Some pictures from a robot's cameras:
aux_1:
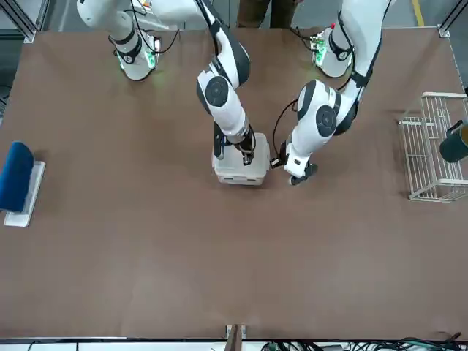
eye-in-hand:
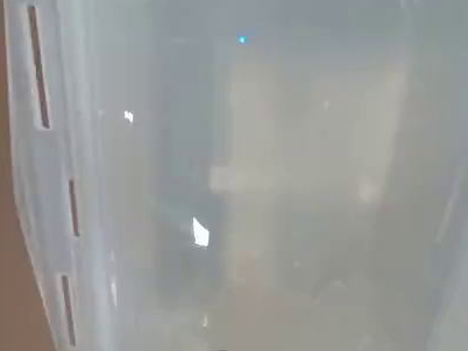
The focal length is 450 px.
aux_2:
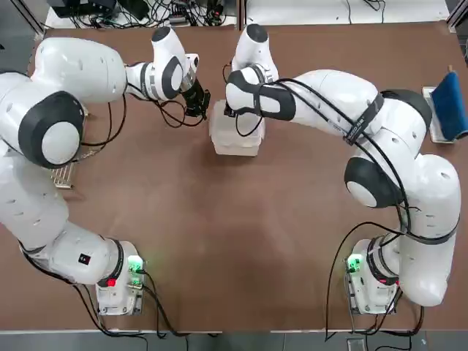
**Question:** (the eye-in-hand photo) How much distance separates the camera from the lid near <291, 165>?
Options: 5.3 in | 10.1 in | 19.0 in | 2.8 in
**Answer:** 10.1 in

